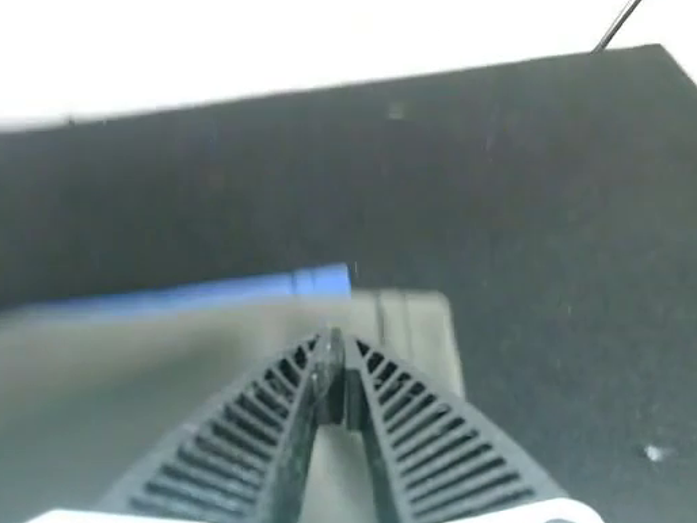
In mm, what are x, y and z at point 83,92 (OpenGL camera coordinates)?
(-143, 92, -343)

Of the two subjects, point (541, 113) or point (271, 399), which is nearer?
point (271, 399)

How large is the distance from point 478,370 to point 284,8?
226 millimetres

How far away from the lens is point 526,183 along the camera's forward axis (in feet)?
1.043

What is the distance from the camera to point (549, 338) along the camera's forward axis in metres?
0.271

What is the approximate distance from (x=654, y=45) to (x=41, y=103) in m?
0.376

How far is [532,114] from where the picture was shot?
1.136 feet

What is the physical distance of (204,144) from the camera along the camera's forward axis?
30.3 cm

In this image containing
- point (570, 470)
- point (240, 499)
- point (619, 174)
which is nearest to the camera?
point (240, 499)

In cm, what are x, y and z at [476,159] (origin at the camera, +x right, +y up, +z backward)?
(6.9, 5.5, -32.3)

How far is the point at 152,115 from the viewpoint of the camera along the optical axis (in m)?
0.311

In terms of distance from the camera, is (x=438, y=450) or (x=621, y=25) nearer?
(x=438, y=450)

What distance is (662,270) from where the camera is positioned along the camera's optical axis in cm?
29.8

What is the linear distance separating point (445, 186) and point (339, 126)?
0.210ft

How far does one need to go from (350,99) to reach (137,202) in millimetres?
124

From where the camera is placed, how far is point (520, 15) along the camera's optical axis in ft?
1.280

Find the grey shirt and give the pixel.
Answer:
(103,374)

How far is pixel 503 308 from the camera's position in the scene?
0.277 meters

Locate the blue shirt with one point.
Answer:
(252,286)
